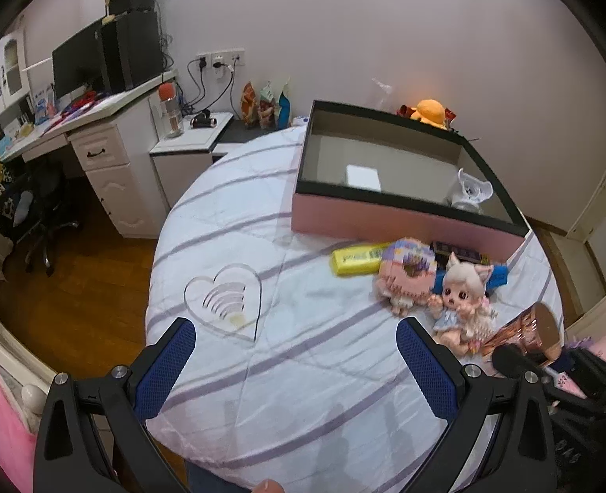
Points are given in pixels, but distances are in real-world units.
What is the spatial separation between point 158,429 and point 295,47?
1.273 metres

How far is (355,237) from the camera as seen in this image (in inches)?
9.28

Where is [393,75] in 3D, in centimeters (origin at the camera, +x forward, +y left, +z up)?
(89.9, -44.3, 82.5)

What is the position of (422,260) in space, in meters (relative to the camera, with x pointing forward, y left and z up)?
(0.190, -0.103, -0.012)

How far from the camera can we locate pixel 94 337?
29.25 inches

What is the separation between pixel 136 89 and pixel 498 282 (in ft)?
3.875

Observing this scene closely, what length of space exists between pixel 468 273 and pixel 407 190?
16.8 centimetres

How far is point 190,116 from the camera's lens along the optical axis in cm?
105.6

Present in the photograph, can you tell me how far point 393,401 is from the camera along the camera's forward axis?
0.141 meters

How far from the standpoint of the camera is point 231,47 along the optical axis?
82.7cm

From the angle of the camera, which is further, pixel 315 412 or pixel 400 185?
pixel 400 185

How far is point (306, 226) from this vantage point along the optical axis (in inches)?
9.10

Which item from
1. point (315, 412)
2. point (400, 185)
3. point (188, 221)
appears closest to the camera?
point (315, 412)

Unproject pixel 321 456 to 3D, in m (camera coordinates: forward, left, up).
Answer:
(0.115, -0.014, -0.138)

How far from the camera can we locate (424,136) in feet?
1.172

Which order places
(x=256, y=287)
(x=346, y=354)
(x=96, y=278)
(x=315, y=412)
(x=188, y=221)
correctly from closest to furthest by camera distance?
1. (x=315, y=412)
2. (x=346, y=354)
3. (x=256, y=287)
4. (x=188, y=221)
5. (x=96, y=278)

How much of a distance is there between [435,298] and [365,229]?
9.2 centimetres

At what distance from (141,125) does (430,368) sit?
1.134 meters

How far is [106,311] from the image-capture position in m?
0.835

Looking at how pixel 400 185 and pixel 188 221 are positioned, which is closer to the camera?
pixel 188 221

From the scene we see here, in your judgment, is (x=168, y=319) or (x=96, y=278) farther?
(x=96, y=278)

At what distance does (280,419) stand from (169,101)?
1118 mm

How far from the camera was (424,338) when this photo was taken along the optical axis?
87 mm
